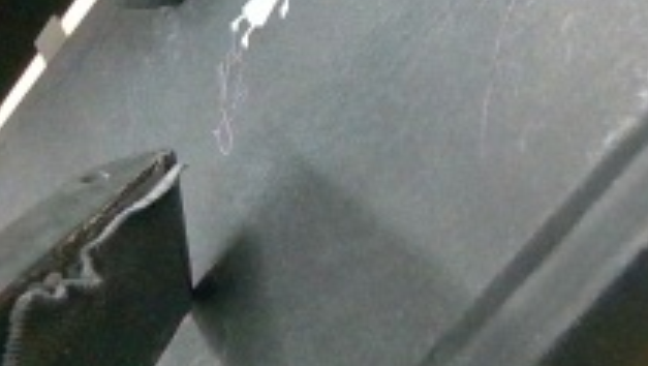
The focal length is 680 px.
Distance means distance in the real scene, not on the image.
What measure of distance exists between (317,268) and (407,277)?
0.014 meters

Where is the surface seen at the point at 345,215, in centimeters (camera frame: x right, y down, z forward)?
(0.3, 0.4, 8.3)

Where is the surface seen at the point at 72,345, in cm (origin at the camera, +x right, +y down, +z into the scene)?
(-2.3, 1.5, 7.0)

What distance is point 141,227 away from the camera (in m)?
0.079

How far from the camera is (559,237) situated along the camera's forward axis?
0.201 feet

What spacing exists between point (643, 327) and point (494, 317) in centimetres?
1.4

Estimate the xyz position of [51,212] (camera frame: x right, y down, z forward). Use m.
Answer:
(-0.027, 0.003, 0.075)

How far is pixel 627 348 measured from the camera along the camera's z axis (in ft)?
0.193

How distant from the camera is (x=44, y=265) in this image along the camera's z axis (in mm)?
67

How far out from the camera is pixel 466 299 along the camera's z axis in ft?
0.220

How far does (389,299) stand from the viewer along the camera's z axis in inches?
2.94

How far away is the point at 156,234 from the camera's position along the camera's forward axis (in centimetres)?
8.2

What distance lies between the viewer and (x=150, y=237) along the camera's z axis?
81mm

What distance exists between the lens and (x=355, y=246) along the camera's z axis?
81 mm

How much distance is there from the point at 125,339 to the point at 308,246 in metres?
0.022
